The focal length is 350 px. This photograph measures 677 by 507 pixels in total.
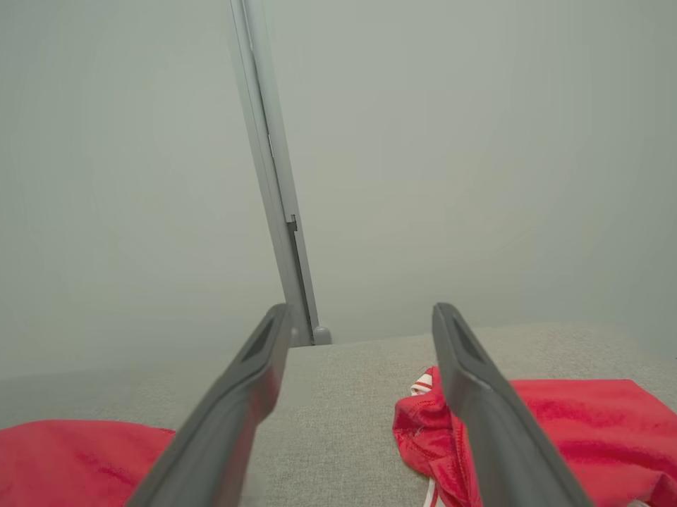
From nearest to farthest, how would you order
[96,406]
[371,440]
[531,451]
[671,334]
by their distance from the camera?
[531,451]
[371,440]
[96,406]
[671,334]

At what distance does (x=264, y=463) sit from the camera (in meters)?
0.273

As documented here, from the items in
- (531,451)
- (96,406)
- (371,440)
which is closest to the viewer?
(531,451)

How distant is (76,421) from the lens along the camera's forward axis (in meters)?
0.253

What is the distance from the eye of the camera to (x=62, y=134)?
724 mm

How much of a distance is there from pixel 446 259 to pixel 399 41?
41.9cm

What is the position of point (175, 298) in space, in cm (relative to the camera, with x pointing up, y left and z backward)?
(-10.5, 37.4, -80.8)

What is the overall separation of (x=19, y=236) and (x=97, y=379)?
542 mm

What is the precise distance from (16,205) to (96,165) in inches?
8.70

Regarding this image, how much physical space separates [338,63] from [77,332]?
853 mm

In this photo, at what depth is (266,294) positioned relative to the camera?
79.0cm

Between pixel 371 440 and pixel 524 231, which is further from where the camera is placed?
pixel 524 231

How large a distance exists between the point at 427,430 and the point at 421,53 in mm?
630

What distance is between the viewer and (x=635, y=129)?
63.5 cm

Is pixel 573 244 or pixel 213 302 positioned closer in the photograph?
pixel 573 244

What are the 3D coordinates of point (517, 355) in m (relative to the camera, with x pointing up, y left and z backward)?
(-0.119, -0.209, -0.386)

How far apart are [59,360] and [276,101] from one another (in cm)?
83.6

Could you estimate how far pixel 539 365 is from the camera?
1.180 feet

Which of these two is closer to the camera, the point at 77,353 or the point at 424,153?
the point at 424,153

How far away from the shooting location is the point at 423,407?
0.263 metres

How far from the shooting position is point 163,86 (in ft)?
2.255

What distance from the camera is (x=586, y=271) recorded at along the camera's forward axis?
0.715 meters

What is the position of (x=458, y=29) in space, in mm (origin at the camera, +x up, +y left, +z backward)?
(394, -211, -624)
